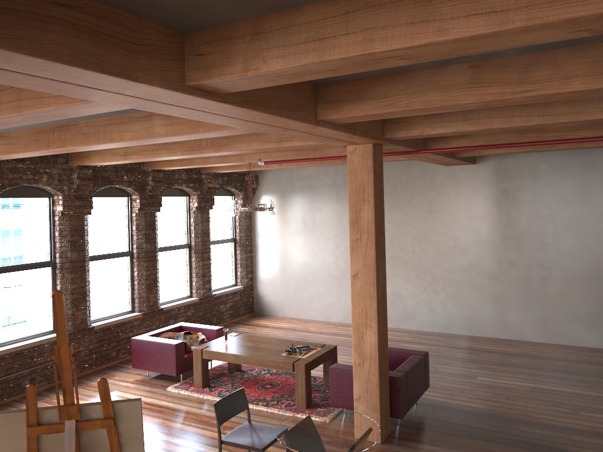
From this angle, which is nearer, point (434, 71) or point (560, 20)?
point (560, 20)

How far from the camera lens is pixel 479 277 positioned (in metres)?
9.33

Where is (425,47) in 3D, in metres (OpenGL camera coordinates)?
(0.51, 0.63, -2.14)

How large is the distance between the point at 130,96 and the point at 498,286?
8044 mm

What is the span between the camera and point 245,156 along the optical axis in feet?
25.9

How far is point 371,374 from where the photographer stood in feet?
17.6

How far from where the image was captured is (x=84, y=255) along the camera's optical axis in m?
7.89

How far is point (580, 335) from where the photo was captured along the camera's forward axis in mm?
8568

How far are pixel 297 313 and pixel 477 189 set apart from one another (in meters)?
4.56

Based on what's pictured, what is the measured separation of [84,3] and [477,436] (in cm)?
539

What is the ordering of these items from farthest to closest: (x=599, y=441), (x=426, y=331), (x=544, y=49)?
(x=426, y=331)
(x=599, y=441)
(x=544, y=49)

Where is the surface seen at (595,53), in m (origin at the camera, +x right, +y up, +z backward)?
(1.73, 0.87, -3.07)

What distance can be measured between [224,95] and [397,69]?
4.17 feet

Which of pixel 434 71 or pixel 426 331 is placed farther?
pixel 426 331

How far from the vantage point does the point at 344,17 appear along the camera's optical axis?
225 centimetres

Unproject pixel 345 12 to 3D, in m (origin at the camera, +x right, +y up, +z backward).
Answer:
(0.19, 0.82, -2.25)

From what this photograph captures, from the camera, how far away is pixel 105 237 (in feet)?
27.8

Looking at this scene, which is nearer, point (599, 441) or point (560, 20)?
point (560, 20)

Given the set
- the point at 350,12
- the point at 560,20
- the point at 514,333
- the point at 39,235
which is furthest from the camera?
the point at 514,333

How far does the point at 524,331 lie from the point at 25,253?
26.3 ft

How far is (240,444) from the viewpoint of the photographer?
388 centimetres

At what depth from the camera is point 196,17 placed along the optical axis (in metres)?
2.47

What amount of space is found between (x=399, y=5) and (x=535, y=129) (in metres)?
4.40
